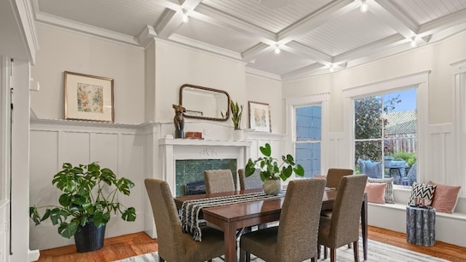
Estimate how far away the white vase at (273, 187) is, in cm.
278.5
